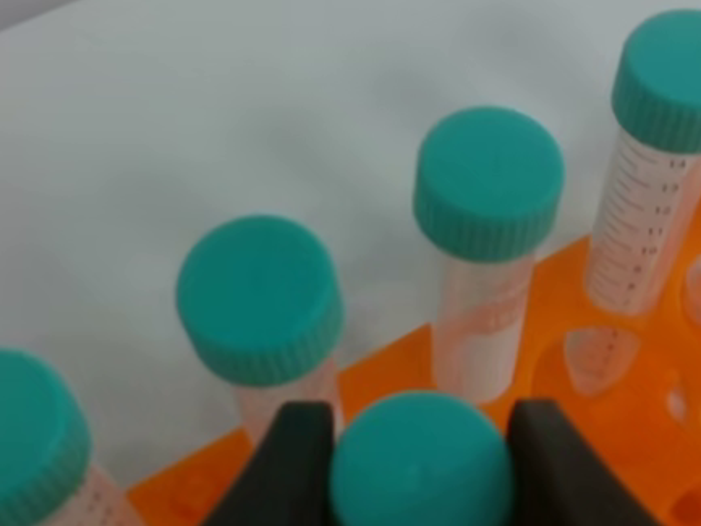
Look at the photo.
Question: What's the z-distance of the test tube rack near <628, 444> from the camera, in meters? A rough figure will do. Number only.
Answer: 0.21

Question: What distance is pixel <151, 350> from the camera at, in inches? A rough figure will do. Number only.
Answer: 10

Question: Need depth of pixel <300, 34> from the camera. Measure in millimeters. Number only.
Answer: 295

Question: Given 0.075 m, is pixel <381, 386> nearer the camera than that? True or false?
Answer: false

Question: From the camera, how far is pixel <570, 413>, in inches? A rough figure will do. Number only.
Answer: 8

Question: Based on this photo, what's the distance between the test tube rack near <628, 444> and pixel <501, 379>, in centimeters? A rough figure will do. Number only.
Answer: 5

